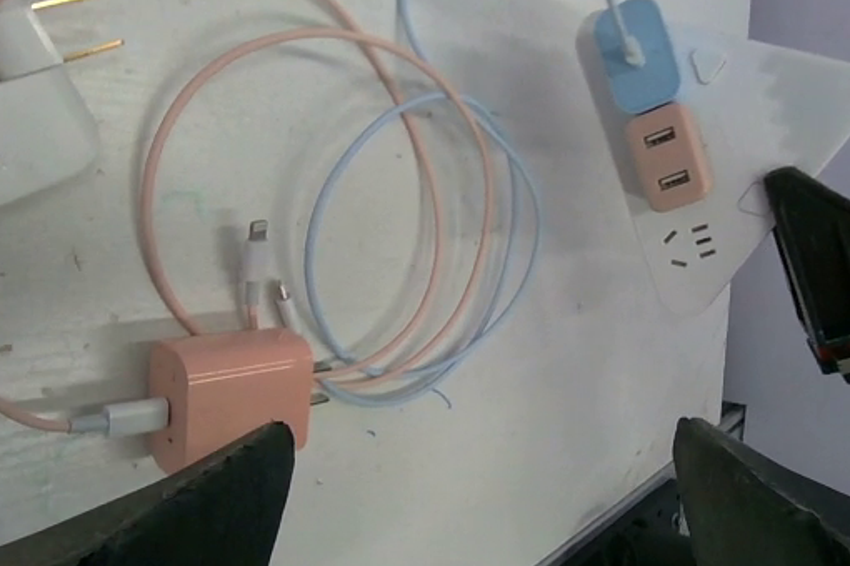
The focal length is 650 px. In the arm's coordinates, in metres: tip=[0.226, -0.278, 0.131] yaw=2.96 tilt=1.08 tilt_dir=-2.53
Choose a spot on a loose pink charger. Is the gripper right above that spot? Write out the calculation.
Loose pink charger: at (229, 393)
Where the gripper would land: (260, 373)
Offset right in the image: about -0.010 m
Offset up in the image: about -0.004 m
Image right, in the arm's axes = (cos(yaw), sin(yaw)) = (cos(2.96), sin(2.96)) = (-0.984, 0.181)
Image up, in the arm's axes = (-sin(yaw), cos(yaw)) = (-0.181, -0.984)
Move = offset right * image right + offset up * image up = -0.010 * (-0.984, 0.181) + (-0.004) * (-0.181, -0.984) = (0.011, 0.002) m
Target = tip + move = (0.226, -0.278) + (0.011, 0.002) = (0.237, -0.276) m
Distance to move = sqrt(0.011^2 + 0.002^2) = 0.011 m
Lined up (within 0.02 m)? 0.011 < 0.02, so yes
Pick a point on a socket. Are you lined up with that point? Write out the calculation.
Socket: at (760, 119)
Where the gripper would land: (260, 373)
Offset right in the image: about 0.188 m
Offset up in the image: about 0.091 m
Image right, in the arm's axes = (cos(yaw), sin(yaw)) = (cos(2.96), sin(2.96)) = (-0.984, 0.181)
Image up, in the arm's axes = (-sin(yaw), cos(yaw)) = (-0.181, -0.984)
Move = offset right * image right + offset up * image up = 0.188 * (-0.984, 0.181) + 0.091 * (-0.181, -0.984) = (-0.201, -0.056) m
Target = tip + move = (0.226, -0.278) + (-0.201, -0.056) = (0.025, -0.334) m
Distance to move = sqrt((-0.201)^2 + (-0.056)^2) = 0.209 m
Lined up (within 0.02 m)? 0.209 >= 0.02, so no
